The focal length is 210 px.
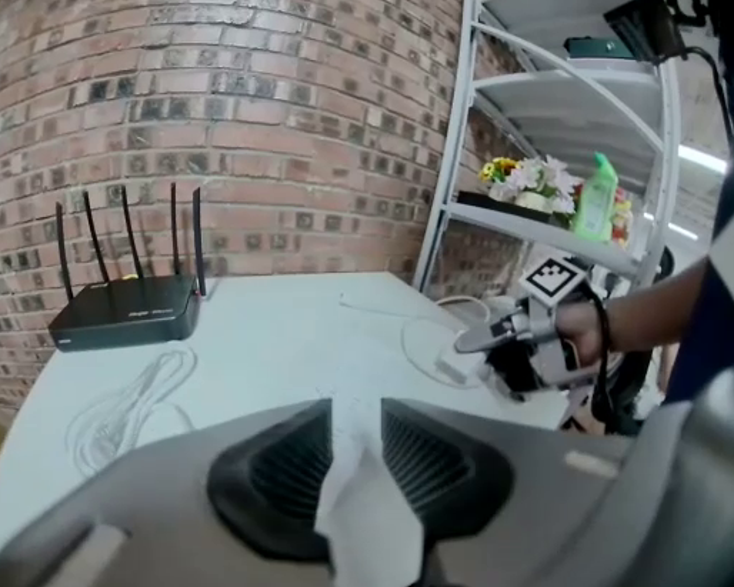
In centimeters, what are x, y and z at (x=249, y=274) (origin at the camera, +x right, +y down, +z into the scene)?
(-29.8, -4.8, 49.5)

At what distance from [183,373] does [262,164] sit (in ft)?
1.439

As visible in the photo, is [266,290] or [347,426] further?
[266,290]

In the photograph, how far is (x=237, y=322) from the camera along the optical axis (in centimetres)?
32.5

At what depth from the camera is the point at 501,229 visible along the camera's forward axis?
18.89 inches

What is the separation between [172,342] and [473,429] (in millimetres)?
362

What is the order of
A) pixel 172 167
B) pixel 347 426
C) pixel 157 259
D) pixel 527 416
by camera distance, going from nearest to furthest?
pixel 347 426 < pixel 527 416 < pixel 172 167 < pixel 157 259

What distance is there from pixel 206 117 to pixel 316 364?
530 millimetres

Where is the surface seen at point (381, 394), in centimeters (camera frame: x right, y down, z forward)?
(2.1, 13.0, 26.1)

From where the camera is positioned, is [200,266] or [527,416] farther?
[200,266]

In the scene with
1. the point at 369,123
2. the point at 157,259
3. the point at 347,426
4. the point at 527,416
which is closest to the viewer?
the point at 347,426

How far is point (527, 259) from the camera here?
120.3 cm

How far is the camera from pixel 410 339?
390 mm

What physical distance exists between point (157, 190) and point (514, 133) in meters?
1.203

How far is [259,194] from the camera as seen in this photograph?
42.9 centimetres

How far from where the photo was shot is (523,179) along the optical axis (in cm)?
47.0

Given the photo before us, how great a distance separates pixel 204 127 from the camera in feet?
0.992

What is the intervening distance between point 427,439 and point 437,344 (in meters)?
0.331

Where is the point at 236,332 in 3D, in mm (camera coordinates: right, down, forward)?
(-208, 62, 302)

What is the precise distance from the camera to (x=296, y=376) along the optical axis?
0.257 metres

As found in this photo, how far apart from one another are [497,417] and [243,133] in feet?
2.238

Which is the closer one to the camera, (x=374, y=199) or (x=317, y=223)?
(x=317, y=223)

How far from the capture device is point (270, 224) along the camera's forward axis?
472 millimetres
